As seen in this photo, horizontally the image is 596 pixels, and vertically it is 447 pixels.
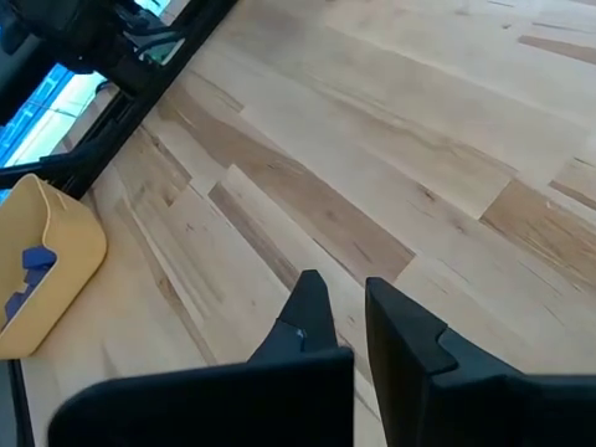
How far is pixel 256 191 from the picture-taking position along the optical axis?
0.401m

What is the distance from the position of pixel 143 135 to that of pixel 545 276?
0.517 meters

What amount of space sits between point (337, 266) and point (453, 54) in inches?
7.99

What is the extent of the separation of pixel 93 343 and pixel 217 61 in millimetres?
370

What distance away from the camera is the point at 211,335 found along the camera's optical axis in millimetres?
363

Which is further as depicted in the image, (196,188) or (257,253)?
(196,188)

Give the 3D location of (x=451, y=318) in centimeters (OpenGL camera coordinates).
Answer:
(9.9, -6.1, -25.2)

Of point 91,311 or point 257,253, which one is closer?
point 257,253

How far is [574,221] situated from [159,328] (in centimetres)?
36.4

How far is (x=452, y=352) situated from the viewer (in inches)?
2.73

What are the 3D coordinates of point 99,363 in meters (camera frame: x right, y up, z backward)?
(-0.206, -0.146, -0.437)

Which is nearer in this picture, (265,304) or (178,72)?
(265,304)

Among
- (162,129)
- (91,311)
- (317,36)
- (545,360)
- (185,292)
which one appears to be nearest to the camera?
(545,360)

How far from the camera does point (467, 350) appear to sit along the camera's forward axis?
7.0 cm

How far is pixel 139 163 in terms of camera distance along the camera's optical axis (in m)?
0.547

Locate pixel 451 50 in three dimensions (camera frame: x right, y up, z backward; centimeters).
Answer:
(13.0, 14.7, -33.1)

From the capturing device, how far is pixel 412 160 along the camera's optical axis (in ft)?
1.025

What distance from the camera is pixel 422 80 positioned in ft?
1.105

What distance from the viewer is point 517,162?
0.869 ft

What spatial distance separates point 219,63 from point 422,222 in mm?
372

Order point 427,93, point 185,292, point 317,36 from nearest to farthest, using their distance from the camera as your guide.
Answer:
point 427,93 < point 185,292 < point 317,36

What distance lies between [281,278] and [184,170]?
21.4 centimetres

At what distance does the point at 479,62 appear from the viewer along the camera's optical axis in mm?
311
